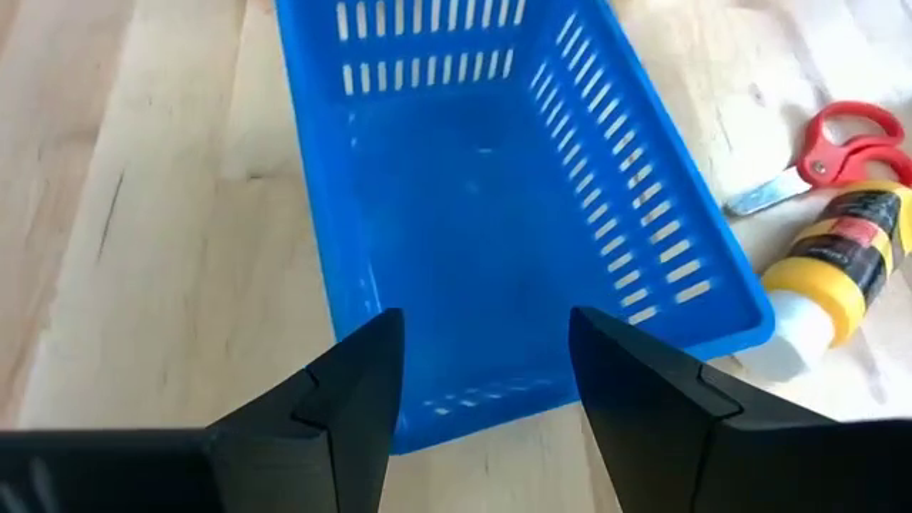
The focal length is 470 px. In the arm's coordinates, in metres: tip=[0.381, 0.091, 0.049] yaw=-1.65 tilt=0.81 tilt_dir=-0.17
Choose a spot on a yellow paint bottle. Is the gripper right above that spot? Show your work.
Yellow paint bottle: at (824, 282)
Spot straight below the gripper: (470, 376)
Offset right in the picture ≈ 0.125 m
Offset up in the picture ≈ 0.030 m
Picture right, in the arm's axes = (cos(yaw), sin(yaw)) = (cos(-1.65), sin(-1.65)) = (-0.079, -0.997)
Picture up, in the arm's axes = (-sin(yaw), cos(yaw)) = (0.997, -0.079)
Move = offset right × picture right + offset up × picture up = 0.125 × (-0.079, -0.997) + 0.030 × (0.997, -0.079) = (0.020, -0.127) m
Target = tip + move = (0.381, 0.091) + (0.020, -0.127) = (0.401, -0.036) m
Length of the move = √(0.020² + (-0.127)²) = 0.129 m
Lined up (within 0.02 m)? 0.129 ≥ 0.02, so no
